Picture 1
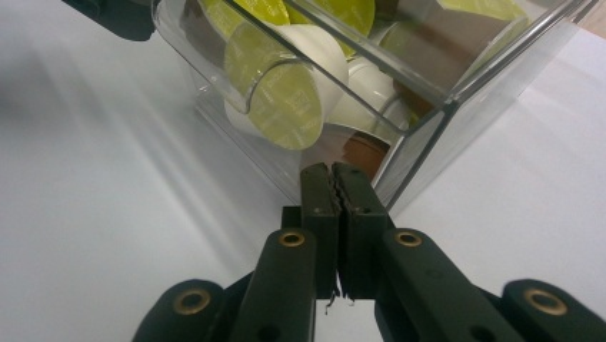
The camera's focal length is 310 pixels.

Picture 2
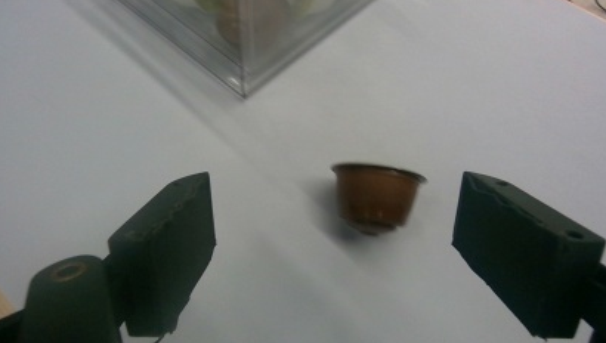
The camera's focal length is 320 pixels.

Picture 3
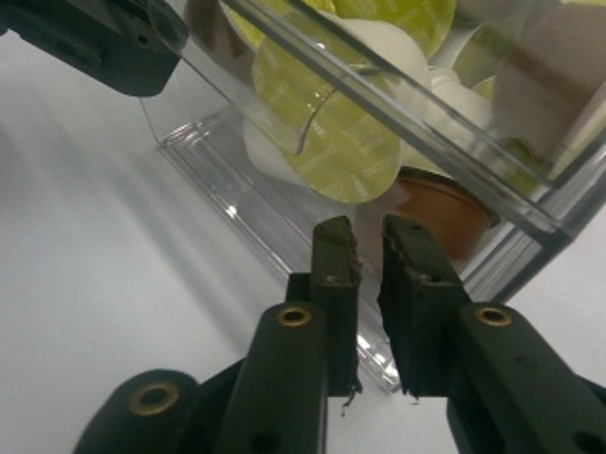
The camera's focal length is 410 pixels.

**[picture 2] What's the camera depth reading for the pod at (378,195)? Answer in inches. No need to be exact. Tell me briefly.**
Depth: 7 inches.

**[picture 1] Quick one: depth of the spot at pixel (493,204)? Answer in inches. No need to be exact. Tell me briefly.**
Depth: 7 inches.

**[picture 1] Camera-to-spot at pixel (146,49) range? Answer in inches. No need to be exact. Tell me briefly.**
Somewhere near 10 inches.

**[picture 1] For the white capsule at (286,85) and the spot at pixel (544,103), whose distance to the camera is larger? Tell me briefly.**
The spot at pixel (544,103), I'd say.

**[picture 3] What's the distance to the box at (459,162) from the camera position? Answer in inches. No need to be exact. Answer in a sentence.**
I'd estimate 2 inches.

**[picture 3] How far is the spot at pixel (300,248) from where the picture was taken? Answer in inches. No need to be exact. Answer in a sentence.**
The camera is 7 inches from the spot at pixel (300,248).

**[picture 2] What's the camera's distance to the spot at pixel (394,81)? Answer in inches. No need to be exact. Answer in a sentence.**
It's roughly 10 inches from the lens.

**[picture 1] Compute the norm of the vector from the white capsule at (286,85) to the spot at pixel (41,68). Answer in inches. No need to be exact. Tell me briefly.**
Just about 9 inches.

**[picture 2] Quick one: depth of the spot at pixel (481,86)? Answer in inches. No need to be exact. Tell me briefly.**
10 inches or so.

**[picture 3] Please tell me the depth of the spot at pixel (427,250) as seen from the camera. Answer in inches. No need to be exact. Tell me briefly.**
Roughly 3 inches from the viewpoint.

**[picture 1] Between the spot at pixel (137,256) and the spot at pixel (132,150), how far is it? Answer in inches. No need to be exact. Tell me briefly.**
Straight line: 3 inches.

